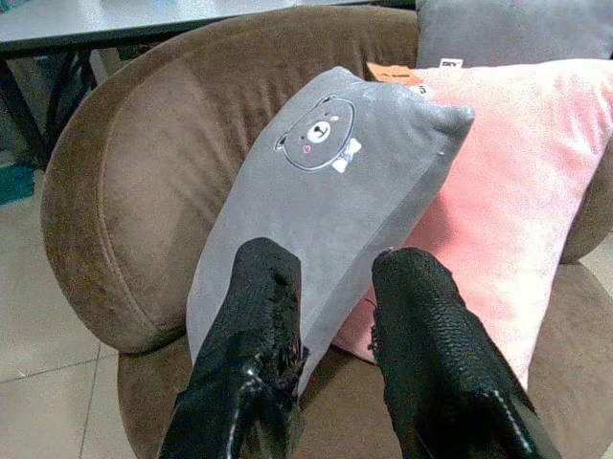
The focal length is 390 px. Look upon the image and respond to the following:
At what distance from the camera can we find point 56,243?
0.462m

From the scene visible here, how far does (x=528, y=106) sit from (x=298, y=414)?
16.43 inches

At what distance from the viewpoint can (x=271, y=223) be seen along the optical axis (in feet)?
1.180

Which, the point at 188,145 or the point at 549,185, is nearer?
the point at 549,185

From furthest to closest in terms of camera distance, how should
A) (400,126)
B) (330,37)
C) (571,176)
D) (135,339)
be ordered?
(330,37) > (135,339) > (571,176) > (400,126)

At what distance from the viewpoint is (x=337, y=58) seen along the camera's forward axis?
666 mm

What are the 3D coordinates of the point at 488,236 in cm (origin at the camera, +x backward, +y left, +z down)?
(-39.6, -18.2, 1.0)

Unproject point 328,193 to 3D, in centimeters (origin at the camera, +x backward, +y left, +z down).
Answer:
(-32.9, -1.7, -2.8)

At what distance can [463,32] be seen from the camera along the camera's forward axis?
50.8 centimetres

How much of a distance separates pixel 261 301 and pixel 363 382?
0.447m

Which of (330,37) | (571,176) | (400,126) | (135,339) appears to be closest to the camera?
(400,126)

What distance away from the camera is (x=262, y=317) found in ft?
0.220

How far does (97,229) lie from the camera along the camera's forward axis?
18.40 inches

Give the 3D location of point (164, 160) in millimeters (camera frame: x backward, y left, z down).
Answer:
(-549, 201, -94)

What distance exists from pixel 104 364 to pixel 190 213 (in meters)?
0.621

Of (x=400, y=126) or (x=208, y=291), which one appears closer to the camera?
(x=400, y=126)

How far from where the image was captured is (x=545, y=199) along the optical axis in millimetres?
387

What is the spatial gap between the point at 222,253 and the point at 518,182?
12.19 inches

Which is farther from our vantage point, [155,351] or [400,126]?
[155,351]

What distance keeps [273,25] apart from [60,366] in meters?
0.932

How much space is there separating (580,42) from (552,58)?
31 mm

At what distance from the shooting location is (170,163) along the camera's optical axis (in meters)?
0.558

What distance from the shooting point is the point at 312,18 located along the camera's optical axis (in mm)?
672
